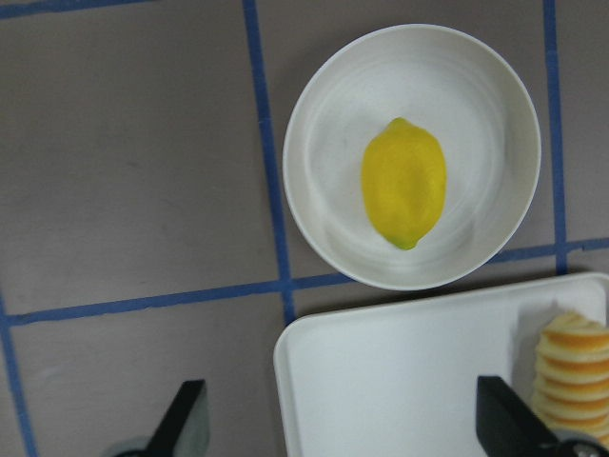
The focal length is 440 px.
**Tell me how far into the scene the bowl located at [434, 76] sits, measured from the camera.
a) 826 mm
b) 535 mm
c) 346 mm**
c

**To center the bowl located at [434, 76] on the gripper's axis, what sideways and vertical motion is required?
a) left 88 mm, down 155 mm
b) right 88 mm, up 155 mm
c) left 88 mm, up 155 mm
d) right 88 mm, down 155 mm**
b

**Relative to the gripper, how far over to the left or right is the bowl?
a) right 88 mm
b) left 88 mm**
a

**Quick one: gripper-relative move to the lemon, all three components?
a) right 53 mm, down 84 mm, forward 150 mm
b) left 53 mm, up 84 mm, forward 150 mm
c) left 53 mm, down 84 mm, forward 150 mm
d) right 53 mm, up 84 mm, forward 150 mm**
d

